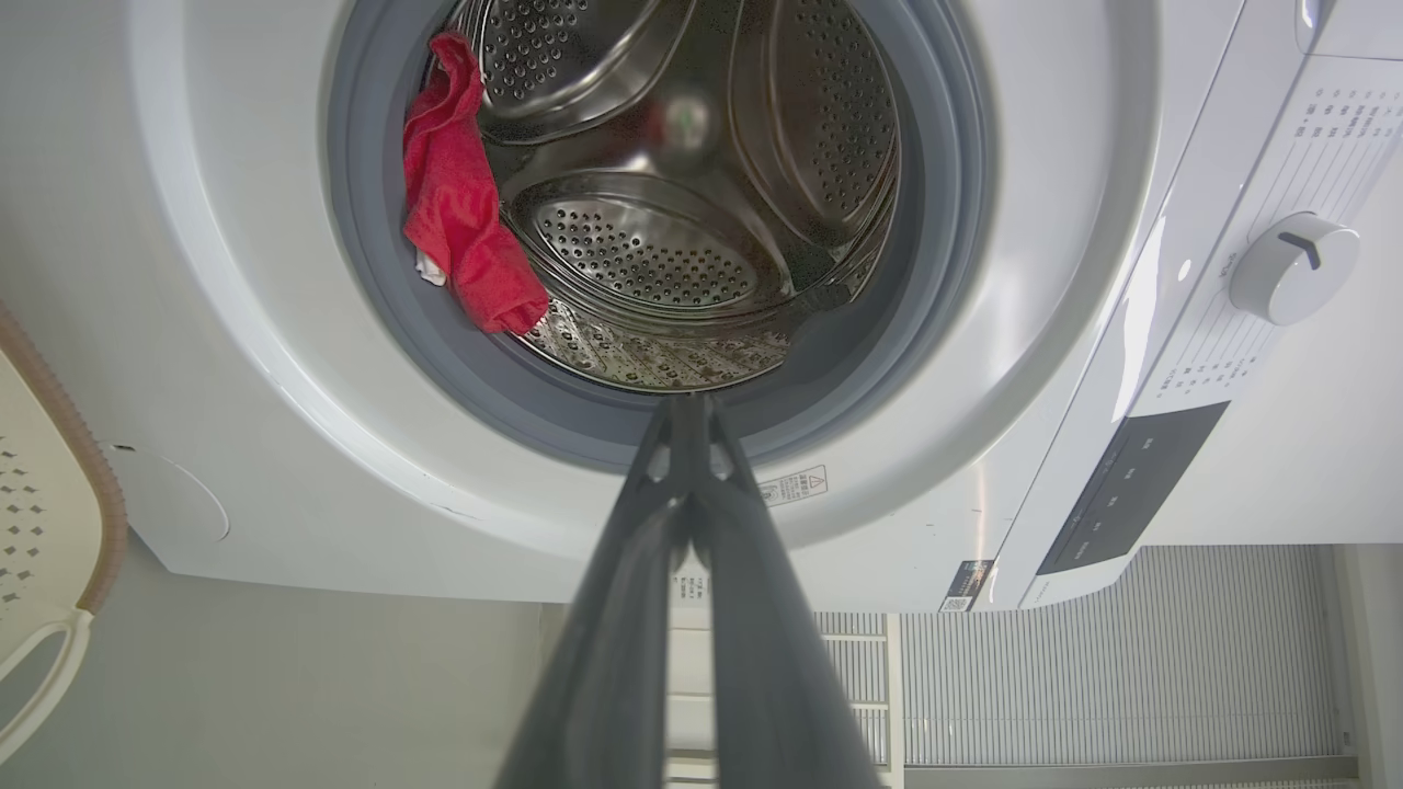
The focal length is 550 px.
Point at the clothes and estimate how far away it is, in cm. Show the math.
Location: (459, 209)
Edge pixels: (423, 90), (496, 332)
Apparent size = √((496 − 423)² + (332 − 90)²) = 253 px
True size ≈ 15.3 cm
Distance = focal length × true size ÷ apparent size = 550 × 15.3 ÷ 253 = 33.3 cm
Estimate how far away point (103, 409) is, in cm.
36.0
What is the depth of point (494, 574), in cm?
43.2
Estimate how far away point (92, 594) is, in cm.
30.8
